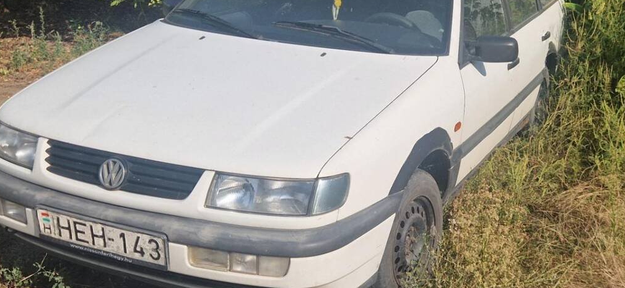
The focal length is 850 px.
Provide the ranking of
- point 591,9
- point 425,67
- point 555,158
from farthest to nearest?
1. point 591,9
2. point 555,158
3. point 425,67

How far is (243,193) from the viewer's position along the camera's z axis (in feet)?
10.2

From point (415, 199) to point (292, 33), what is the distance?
1.07 meters

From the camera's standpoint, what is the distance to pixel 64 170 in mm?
3377

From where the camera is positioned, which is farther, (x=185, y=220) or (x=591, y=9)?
(x=591, y=9)

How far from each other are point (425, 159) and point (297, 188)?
0.87 meters

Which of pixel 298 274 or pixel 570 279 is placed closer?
pixel 298 274

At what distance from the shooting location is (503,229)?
388 centimetres

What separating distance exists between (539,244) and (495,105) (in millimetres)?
783

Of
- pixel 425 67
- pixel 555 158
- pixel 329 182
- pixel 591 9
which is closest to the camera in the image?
pixel 329 182

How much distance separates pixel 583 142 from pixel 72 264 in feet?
10.1

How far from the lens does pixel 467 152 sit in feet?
13.8

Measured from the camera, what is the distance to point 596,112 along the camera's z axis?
5.35 metres

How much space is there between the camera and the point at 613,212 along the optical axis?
14.4 feet

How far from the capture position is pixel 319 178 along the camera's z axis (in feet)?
10.1

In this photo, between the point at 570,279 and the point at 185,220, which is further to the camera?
the point at 570,279

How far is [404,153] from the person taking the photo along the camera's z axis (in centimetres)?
346

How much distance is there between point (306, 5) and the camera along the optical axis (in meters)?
4.33

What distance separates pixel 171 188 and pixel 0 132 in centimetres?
95

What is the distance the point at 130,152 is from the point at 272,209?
0.59 meters

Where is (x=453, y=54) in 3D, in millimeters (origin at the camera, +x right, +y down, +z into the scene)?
(671, -425, 3987)

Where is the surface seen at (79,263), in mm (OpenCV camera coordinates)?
(-905, 468, 3406)

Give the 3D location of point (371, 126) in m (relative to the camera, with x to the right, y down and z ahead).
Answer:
(0.23, -0.07, 3.31)
